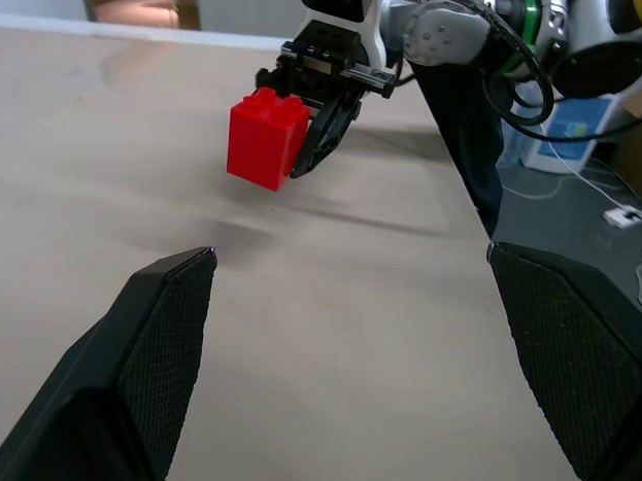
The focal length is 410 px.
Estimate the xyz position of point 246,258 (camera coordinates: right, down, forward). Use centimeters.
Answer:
(-4.4, 1.0, 24.5)

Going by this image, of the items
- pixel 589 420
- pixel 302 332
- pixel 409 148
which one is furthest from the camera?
pixel 409 148

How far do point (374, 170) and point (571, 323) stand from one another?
286 mm

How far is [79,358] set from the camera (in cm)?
6.0

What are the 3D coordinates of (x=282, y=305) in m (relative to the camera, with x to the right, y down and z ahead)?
(-0.020, 0.035, 0.217)

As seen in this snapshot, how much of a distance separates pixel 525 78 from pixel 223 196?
0.861 ft

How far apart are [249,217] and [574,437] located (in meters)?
0.231

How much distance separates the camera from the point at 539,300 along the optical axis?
0.263 ft

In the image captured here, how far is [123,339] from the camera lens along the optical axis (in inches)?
2.42

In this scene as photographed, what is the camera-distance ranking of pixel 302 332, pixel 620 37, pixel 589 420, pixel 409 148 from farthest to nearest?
1. pixel 409 148
2. pixel 620 37
3. pixel 302 332
4. pixel 589 420

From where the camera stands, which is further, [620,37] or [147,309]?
[620,37]

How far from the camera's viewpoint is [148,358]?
6.4 centimetres

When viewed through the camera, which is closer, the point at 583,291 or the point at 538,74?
the point at 583,291

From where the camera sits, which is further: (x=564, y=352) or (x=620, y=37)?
(x=620, y=37)

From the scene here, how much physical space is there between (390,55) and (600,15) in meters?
0.151

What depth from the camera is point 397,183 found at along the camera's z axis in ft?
1.083

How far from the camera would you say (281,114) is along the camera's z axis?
21.6 cm

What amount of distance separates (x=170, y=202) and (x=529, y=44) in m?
0.291

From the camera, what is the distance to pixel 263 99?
0.736ft

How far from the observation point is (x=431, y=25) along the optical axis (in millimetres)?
290

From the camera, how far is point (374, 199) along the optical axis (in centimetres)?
30.8

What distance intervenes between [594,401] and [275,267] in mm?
190

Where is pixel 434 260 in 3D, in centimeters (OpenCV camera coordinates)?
(7.0, 1.2, 25.4)
